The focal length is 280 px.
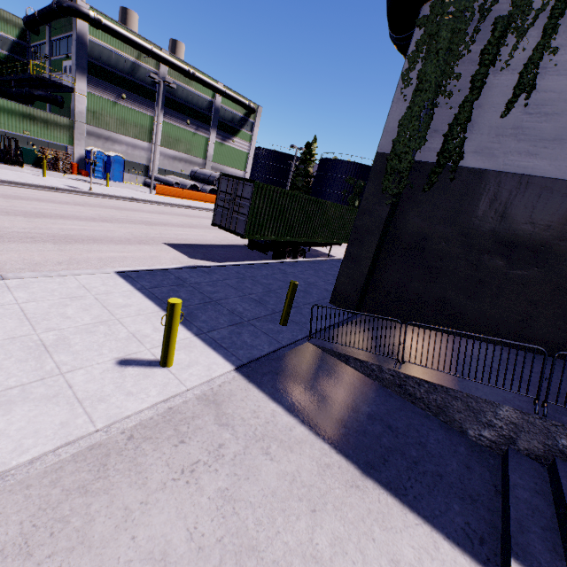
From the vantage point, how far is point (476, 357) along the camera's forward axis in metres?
6.54

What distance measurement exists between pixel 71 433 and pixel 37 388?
3.23ft

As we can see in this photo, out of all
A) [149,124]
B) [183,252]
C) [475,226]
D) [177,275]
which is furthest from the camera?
[149,124]

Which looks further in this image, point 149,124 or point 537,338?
point 149,124

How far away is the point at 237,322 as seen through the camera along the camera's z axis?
6840mm

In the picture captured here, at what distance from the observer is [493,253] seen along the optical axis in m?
7.33

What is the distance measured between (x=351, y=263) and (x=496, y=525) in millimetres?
6751

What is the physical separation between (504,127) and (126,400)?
982 cm

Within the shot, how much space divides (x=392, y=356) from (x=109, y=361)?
206 inches

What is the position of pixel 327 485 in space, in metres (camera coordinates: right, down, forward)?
(0.54, 2.48, 3.48)

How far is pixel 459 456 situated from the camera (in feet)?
14.7

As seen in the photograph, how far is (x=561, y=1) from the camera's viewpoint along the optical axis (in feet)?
20.1

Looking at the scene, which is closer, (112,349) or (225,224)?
(112,349)

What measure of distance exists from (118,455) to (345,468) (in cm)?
281

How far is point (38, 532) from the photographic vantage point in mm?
2438

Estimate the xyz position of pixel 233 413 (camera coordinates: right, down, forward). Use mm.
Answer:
(-742, 1924, 4203)

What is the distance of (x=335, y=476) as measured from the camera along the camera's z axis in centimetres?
363

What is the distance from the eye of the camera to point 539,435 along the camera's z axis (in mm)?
4387

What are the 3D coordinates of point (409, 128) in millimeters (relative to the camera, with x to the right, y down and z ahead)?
(3396, -4182, 7625)

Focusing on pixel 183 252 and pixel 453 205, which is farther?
pixel 183 252

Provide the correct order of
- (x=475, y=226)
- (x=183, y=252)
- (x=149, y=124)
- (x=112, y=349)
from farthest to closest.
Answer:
(x=149, y=124)
(x=183, y=252)
(x=475, y=226)
(x=112, y=349)

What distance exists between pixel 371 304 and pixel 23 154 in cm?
3335

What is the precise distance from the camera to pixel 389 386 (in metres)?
5.75
